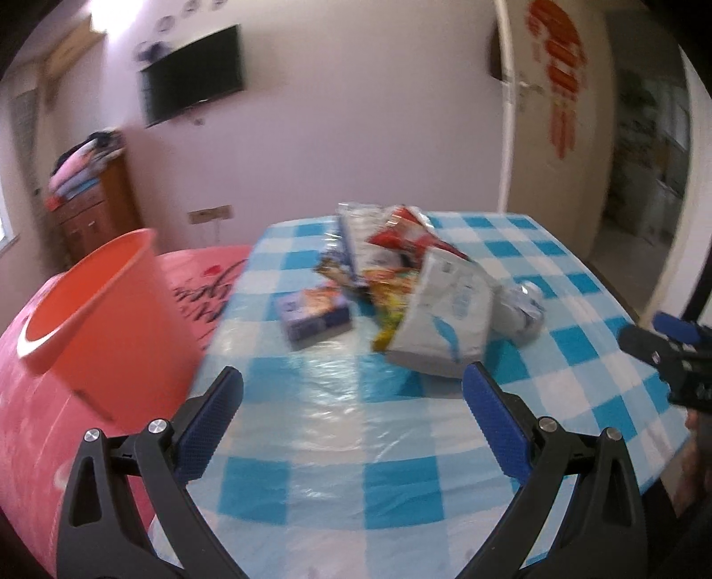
Find the depth of the small purple box @ [314, 314].
(A) 171 mm (B) 287 mm
(B)
If I'm looking through this camera, how far away is the red snack bag @ [405, 232]?
(A) 103 mm (B) 180 mm (C) 318 mm
(C)
What's the spatial distance between the blue-and-white checked table @ [401, 481] and the white tissue pack @ [445, 321]?
(A) 145 mm (B) 94 mm (C) 61 mm
(A)
distance camera the point at [211, 240]
(A) 2806 mm (B) 1694 mm
(B)
